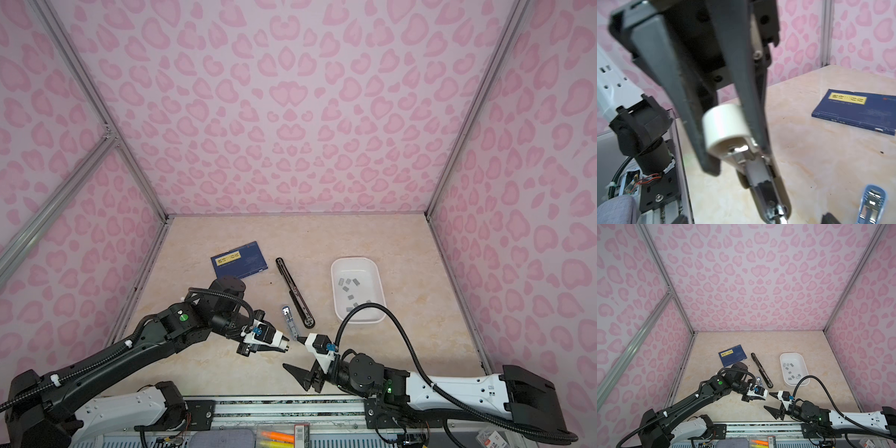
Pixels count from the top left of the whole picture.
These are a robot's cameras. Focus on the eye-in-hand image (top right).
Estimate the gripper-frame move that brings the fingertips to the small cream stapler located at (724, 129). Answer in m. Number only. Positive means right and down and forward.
[-0.011, -0.051, 0.004]
